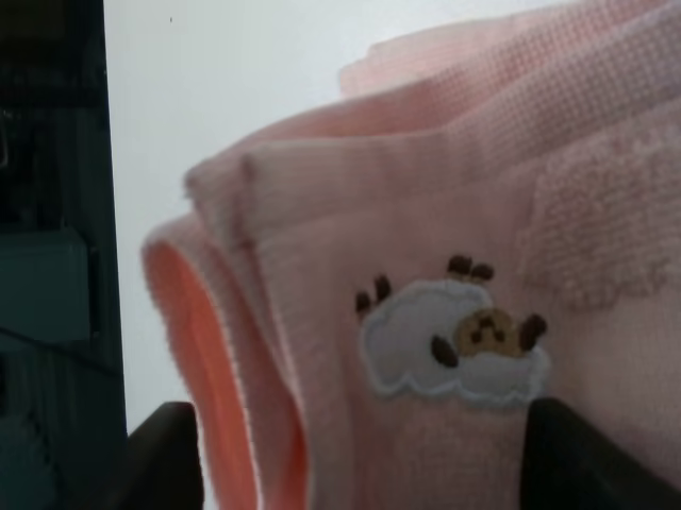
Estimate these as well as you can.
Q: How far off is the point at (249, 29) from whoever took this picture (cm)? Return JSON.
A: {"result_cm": 24.9}
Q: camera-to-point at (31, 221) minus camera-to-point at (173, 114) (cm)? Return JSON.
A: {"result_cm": 183.2}
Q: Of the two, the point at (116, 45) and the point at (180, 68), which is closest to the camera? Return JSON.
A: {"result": "point at (180, 68)"}
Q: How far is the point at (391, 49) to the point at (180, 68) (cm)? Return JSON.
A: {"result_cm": 15.5}
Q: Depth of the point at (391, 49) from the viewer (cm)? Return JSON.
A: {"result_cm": 18.4}
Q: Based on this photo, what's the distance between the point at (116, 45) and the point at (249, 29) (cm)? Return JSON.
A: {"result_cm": 15.9}
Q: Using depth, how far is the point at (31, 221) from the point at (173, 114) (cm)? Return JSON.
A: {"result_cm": 206.0}
